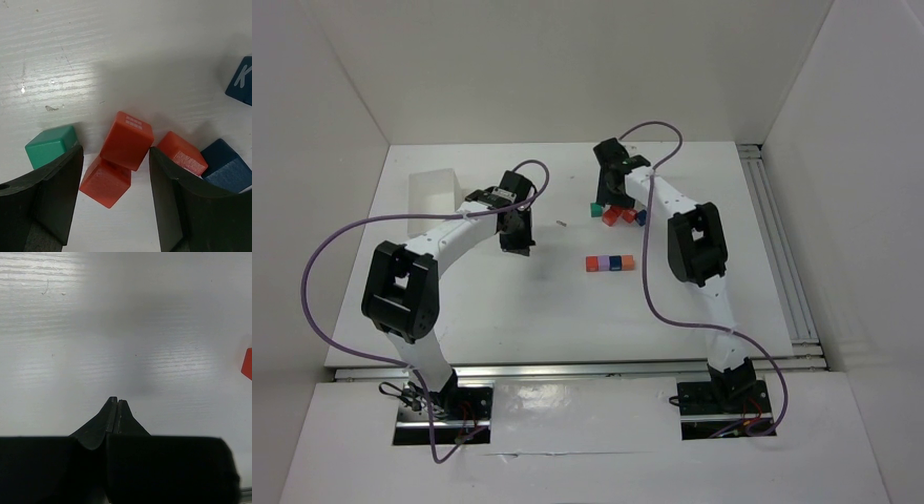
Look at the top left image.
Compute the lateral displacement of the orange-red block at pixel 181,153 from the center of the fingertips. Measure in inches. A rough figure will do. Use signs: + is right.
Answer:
2
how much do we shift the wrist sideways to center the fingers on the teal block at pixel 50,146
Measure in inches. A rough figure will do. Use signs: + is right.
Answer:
-2
